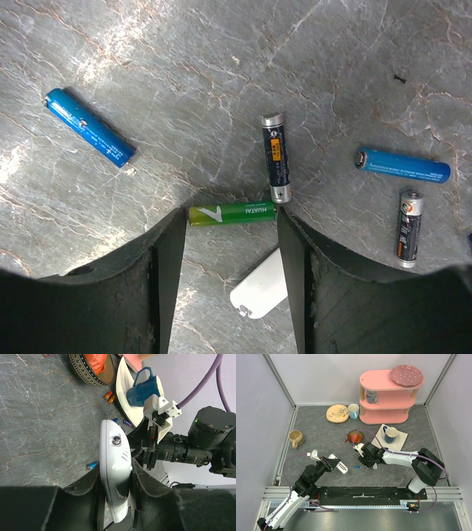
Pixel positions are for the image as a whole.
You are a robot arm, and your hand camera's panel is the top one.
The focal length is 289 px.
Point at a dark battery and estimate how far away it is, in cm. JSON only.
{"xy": [275, 158], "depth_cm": 13.1}
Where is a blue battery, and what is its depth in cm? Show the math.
Location: (90, 138)
Opposite edges: (80, 136), (95, 118)
Size in the image = sqrt((95 - 80)**2 + (136 - 118)**2) = 23 px
True size ~ 1.0 cm
Depth = focal length * true size / size in the image = 289 * 1.0 / 23 = 12.6 cm
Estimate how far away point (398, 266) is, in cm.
16.6
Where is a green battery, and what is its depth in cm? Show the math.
Location: (232, 214)
Opposite edges: (188, 217), (275, 210)
Size in the image = sqrt((275 - 188)**2 + (217 - 210)**2) = 87 px
True size ~ 4.4 cm
Depth = focal length * true size / size in the image = 289 * 4.4 / 87 = 14.6 cm
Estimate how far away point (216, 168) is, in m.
0.143
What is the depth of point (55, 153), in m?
0.140
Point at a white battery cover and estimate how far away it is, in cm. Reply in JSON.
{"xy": [259, 292], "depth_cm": 16.5}
